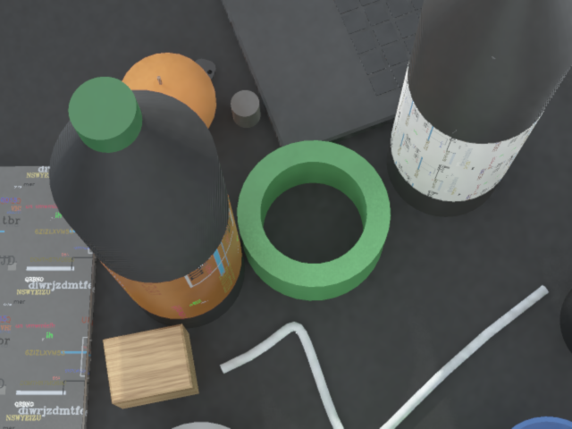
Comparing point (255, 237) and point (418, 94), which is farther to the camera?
point (255, 237)

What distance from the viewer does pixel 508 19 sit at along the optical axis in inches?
18.41

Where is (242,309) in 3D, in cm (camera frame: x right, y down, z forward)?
(-3.2, 7.1, 70.3)

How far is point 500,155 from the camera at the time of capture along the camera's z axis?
0.600 meters

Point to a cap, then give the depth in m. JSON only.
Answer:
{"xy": [246, 108], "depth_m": 0.724}

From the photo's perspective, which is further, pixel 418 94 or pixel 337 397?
pixel 337 397

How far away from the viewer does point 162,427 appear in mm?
680

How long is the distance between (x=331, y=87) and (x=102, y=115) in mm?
351

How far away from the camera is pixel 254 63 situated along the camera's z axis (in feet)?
2.451

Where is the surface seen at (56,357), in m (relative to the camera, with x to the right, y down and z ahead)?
(-0.165, 0.103, 0.681)

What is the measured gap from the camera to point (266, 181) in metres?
0.681

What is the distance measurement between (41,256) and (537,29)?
403 mm

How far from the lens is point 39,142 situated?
0.744 meters

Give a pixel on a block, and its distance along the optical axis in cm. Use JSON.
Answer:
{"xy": [150, 366], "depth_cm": 65.0}

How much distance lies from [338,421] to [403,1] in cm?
33.4

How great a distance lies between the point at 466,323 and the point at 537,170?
0.133 m

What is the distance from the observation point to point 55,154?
48.1 centimetres

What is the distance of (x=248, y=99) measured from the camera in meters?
0.726
